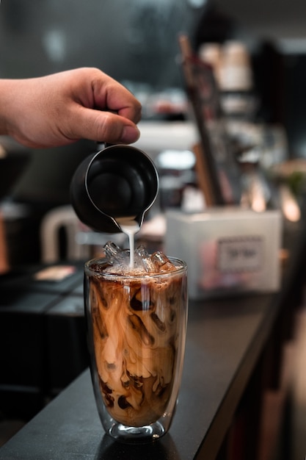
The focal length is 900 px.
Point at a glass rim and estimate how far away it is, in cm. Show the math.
Pixel: (133, 275)
Opposite edges: (84, 270), (186, 270)
Size in pixels = 186 - 84 = 102 px
True size ≈ 8.8 cm
Depth = focal length × true size / size in pixels = 900 × 8.8 / 102 = 77.6 cm
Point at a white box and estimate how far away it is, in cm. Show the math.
Pixel: (226, 250)
Opposite edges: (166, 239), (279, 259)
Size in pixels = √((279 - 166)² + (259 - 239)²) = 115 px
True size ≈ 14.9 cm
Depth = focal length × true size / size in pixels = 900 × 14.9 / 115 = 116.6 cm
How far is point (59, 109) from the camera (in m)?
0.85
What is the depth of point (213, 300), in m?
1.15
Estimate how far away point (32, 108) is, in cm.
87.2
